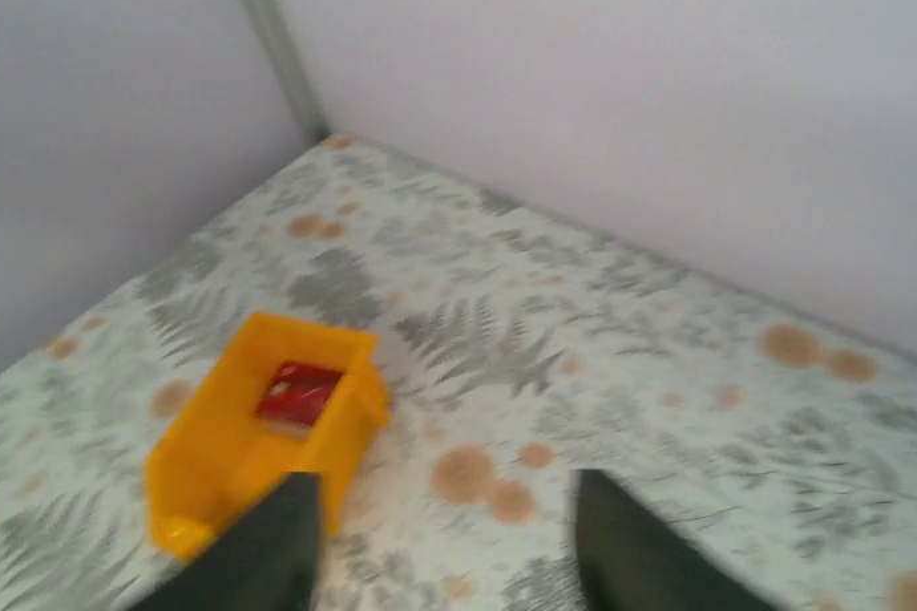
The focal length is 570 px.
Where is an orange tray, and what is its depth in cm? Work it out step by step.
Location: (218, 461)
Edge pixels: (186, 404), (350, 480)
Apparent size = √((350 - 186)² + (480 - 404)²) = 181 px
True size ≈ 13.2 cm
Depth = focal length · true size / apparent size = 570 · 13.2 / 181 = 41.6 cm
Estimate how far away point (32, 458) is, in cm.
51.4
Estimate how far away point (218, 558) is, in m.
0.064
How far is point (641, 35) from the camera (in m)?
0.389
